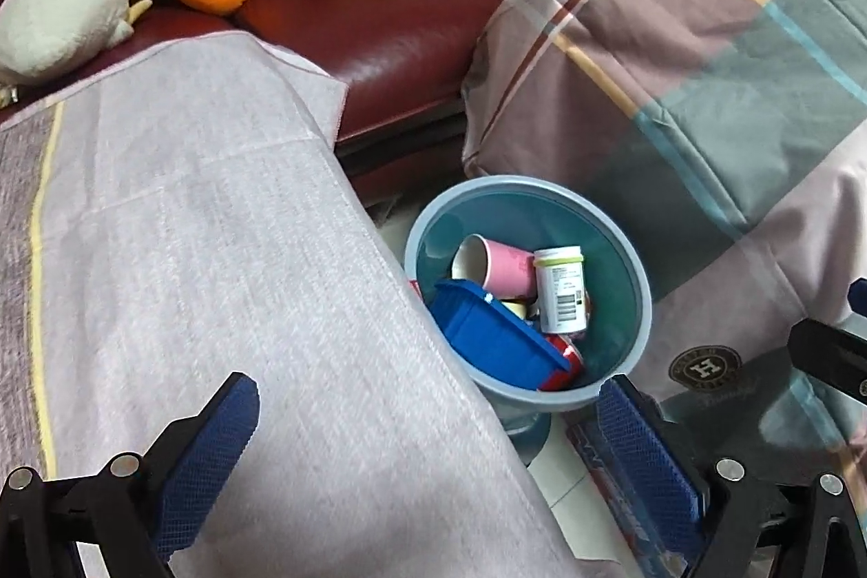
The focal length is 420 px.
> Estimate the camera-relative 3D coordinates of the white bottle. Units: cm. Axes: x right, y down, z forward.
[14.0, 3.0, 41.8]
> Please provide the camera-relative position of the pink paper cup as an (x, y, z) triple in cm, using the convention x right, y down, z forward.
[7.7, 0.5, 43.1]
